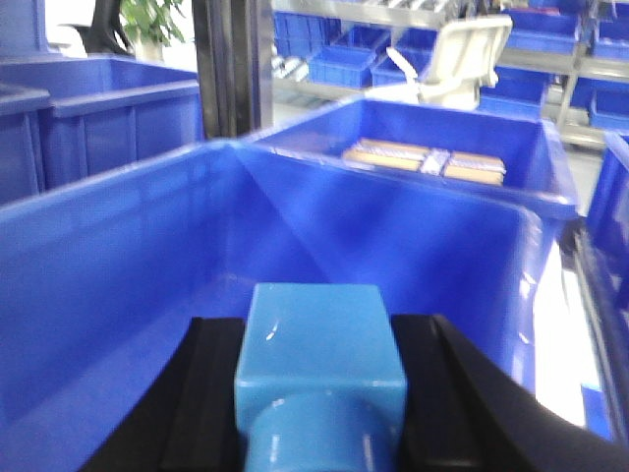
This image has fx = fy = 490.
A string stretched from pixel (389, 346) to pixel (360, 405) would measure fourteen millimetres.
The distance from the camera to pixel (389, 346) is ninety-five millimetres.
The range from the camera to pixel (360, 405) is eighty-six millimetres.
